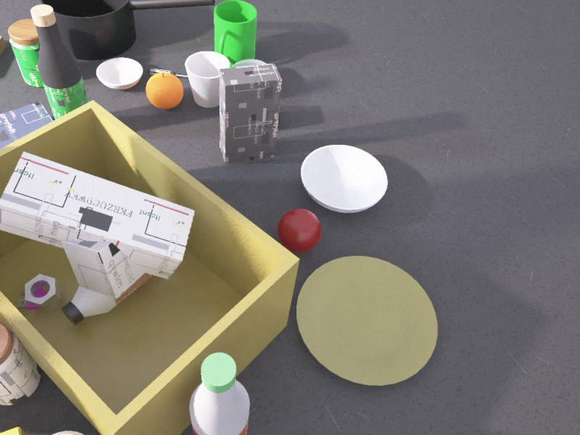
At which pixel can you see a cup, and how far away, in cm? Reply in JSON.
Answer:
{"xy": [206, 68], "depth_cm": 100.0}

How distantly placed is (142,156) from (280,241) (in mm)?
235

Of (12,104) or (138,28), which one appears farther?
(138,28)

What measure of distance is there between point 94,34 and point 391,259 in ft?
2.315

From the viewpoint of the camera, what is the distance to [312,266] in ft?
2.627

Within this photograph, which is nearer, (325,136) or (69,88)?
(69,88)

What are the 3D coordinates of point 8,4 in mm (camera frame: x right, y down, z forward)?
(-614, -464, 1143)

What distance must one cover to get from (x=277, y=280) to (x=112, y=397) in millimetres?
266

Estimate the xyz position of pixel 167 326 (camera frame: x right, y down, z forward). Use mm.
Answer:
(-167, 149, 715)

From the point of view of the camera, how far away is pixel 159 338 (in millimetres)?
703

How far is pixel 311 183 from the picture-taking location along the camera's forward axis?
0.889m

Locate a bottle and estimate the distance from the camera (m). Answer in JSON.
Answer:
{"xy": [219, 399], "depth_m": 0.469}

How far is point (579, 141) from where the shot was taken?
1.042 metres

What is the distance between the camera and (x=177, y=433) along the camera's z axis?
24.47 inches

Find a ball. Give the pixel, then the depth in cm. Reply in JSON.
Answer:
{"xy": [299, 230], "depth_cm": 76.5}

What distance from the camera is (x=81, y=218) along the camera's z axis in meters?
0.597

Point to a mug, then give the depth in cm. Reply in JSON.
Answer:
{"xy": [235, 34], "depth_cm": 101.8}

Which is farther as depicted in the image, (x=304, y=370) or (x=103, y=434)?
(x=304, y=370)

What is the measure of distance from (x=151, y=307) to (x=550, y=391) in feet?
1.837

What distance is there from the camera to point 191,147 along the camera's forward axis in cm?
93.1

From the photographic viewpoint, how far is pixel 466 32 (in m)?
1.249
